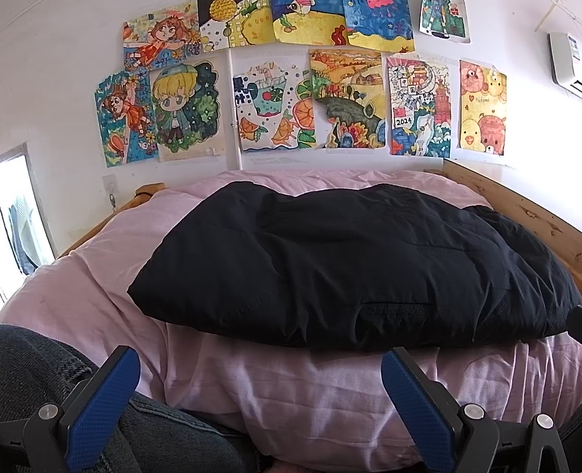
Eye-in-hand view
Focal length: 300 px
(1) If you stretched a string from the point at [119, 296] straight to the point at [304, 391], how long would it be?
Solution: My estimate is 8.2 inches.
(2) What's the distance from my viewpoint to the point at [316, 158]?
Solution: 40.1 inches, roughly.
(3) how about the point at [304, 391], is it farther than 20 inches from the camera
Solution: no
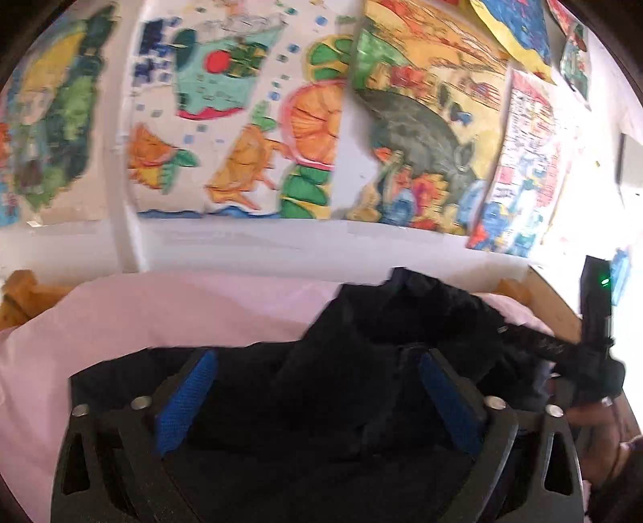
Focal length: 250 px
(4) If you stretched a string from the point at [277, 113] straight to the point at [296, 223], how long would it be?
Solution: My estimate is 5.7 inches.
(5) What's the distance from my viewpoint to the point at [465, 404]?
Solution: 2.4 inches, roughly.
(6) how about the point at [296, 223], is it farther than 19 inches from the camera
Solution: no
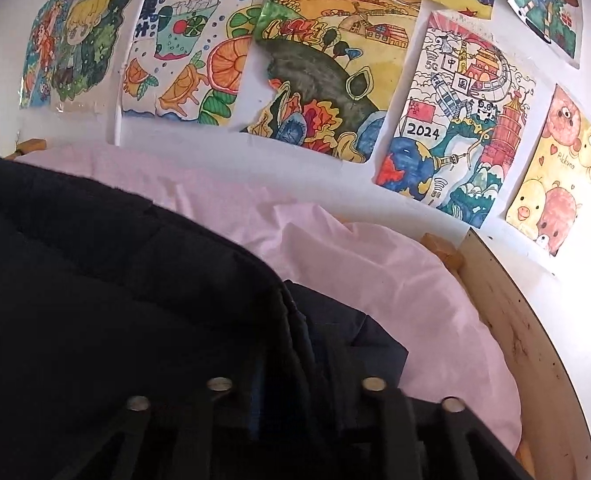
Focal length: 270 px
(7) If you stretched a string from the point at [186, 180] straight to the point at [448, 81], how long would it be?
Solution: My estimate is 18.9 inches.
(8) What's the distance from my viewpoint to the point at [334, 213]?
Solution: 20.5 inches, roughly.
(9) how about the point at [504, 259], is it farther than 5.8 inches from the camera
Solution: yes
